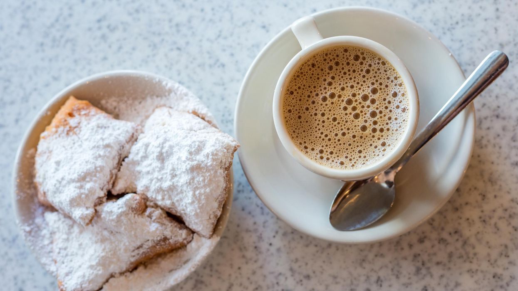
> Estimate the camera's range to the white saucer. Measure in inches. A rough figure will do.
From the viewpoint of this photo, the white saucer is 17 inches away.
> Are the camera and the white coffee cup separated by more than 10 inches?
yes
> Say the depth of the sugar dusted pastry at (80, 158). Measure in inches. A rough figure will do.
In this image, the depth of the sugar dusted pastry at (80, 158) is roughly 16 inches.
> Is the metal spoon less than 8.4 inches away from where the picture was taken?
no
> Quick sanity check: the surface at (102, 23) more than 7.7 inches out from the camera?
yes
